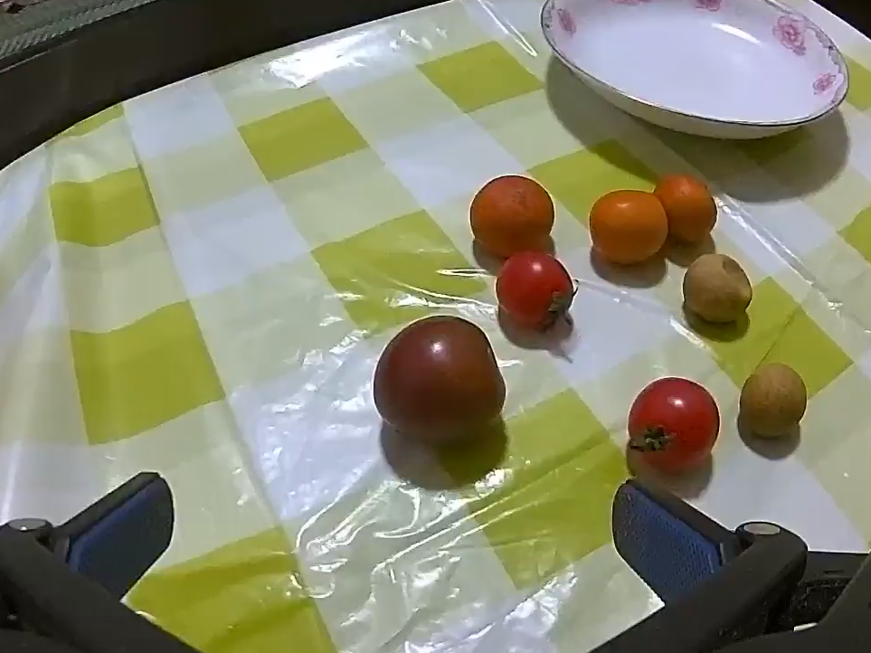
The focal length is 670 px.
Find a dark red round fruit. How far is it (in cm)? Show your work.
Pixel: (440, 389)
Edge pixels: (374, 401), (496, 361)
Size in pixels = √((496 - 374)² + (401 - 361)²) = 128 px
Actual size ≈ 4.0 cm
Depth = focal length × actual size / size in pixels = 670 × 4.0 / 128 = 20.9 cm
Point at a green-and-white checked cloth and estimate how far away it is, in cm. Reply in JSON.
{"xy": [184, 287], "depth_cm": 27.8}
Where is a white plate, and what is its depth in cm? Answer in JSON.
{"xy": [691, 53], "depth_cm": 35.7}
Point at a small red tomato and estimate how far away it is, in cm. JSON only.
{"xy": [670, 417], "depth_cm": 19.3}
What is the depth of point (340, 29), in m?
0.409
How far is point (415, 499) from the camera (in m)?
0.210
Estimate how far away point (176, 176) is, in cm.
32.9
